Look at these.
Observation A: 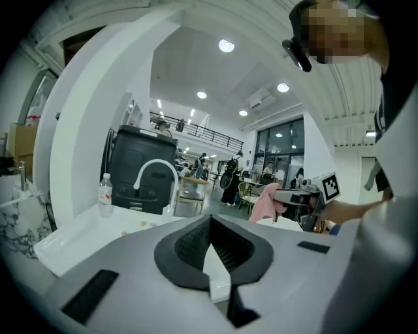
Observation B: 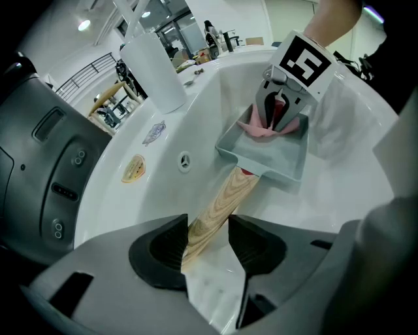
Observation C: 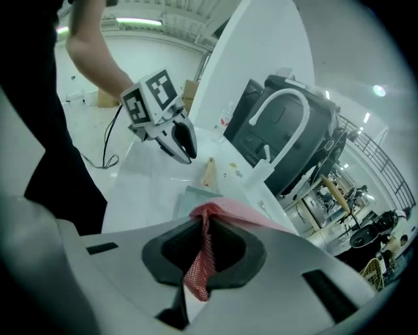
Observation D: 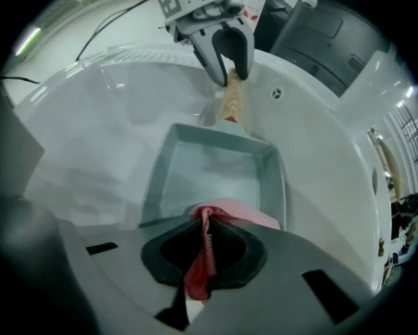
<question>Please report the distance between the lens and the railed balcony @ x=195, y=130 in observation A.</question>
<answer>6.26 meters.</answer>
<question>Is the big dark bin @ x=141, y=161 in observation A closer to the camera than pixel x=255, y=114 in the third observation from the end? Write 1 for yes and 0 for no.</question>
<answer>0</answer>
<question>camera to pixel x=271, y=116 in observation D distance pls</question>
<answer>0.13 meters.</answer>
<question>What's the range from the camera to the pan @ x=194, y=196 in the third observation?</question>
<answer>0.39 meters.</answer>
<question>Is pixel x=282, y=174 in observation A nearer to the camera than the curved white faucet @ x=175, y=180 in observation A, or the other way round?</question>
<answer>The curved white faucet @ x=175, y=180 in observation A.</answer>
